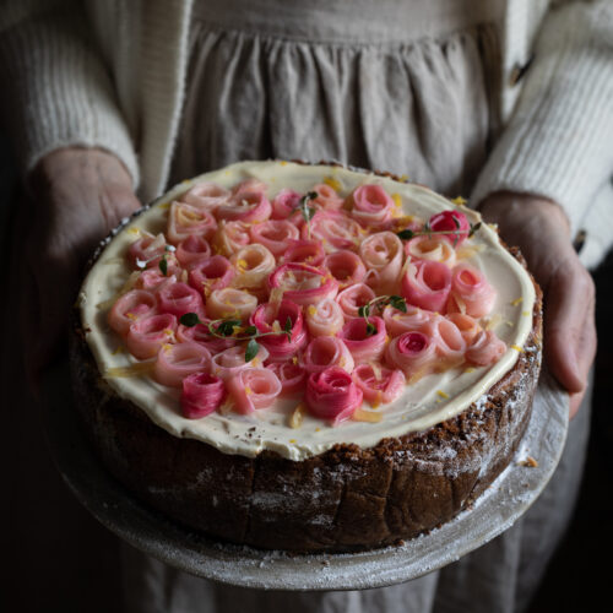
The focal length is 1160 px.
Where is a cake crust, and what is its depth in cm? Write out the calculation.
Location: (316, 482)
Opposite edges: (110, 471), (508, 464)
Size in the image = sqrt((508 - 110)**2 + (471 - 464)**2) = 398 px
Real size ~ 19.6 cm
Depth = focal length * real size / size in the image = 1160 * 19.6 / 398 = 57.1 cm
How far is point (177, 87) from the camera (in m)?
0.70
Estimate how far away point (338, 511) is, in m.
0.57
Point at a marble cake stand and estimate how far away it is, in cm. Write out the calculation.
Location: (303, 567)
Opposite edges: (86, 508), (524, 511)
Size in the image = sqrt((524 - 86)**2 + (511 - 508)**2) = 438 px
Real size ~ 22.2 cm
Depth = focal length * real size / size in the image = 1160 * 22.2 / 438 = 58.8 cm
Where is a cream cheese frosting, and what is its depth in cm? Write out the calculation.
Location: (277, 419)
Opposite edges: (86, 335), (531, 324)
Size in the image = sqrt((531 - 86)**2 + (335 - 324)**2) = 445 px
Real size ~ 22.4 cm
Depth = focal length * real size / size in the image = 1160 * 22.4 / 445 = 58.4 cm
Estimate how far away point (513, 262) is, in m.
0.64
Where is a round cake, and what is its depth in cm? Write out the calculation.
Location: (307, 356)
Opposite edges: (71, 348), (538, 363)
Size in the image = sqrt((538 - 71)**2 + (363 - 348)**2) = 467 px
Real size ~ 23.8 cm
Depth = focal length * real size / size in the image = 1160 * 23.8 / 467 = 59.1 cm
